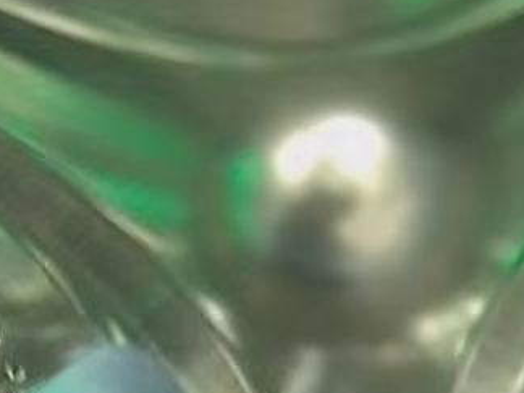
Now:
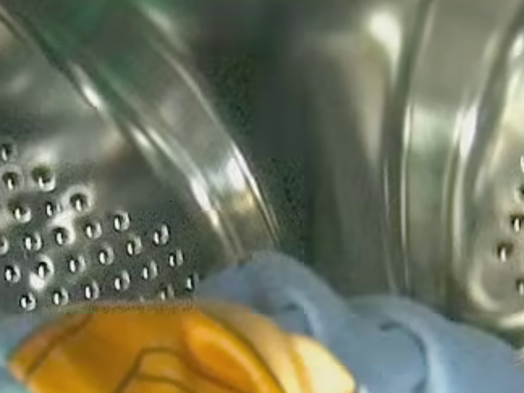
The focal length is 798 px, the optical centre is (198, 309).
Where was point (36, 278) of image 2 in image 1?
out of view
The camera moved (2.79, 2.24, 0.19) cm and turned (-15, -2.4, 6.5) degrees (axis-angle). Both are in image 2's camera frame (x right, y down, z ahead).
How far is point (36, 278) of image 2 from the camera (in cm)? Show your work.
In image 1: out of view, so can't triangulate
Estimated depth ≈ 37.6 cm
